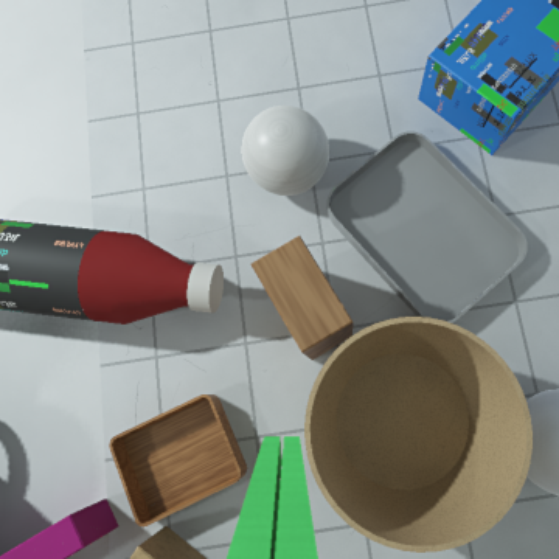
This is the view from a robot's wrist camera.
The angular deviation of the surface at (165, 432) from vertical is 90°.
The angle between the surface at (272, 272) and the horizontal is 0°.
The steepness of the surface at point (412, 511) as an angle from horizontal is 78°.
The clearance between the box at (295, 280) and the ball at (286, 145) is 4.4 centimeters.
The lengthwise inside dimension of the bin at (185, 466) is 6.3 centimeters.
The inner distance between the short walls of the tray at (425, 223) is 11.5 centimeters.
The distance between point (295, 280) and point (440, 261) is 11.7 centimeters.
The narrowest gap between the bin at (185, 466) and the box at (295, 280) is 6.4 centimeters.
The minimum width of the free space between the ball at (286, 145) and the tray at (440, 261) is 1.0 centimeters.
